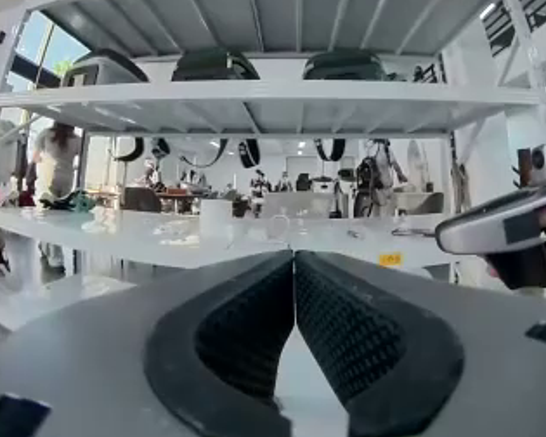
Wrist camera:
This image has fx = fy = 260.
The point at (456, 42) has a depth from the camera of 0.925 m.
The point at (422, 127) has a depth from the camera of 1.053 m.
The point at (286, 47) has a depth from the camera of 1.069 m.
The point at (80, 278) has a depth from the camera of 1.251 m.
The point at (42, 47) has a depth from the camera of 3.331 m.
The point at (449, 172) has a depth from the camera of 1.118 m.
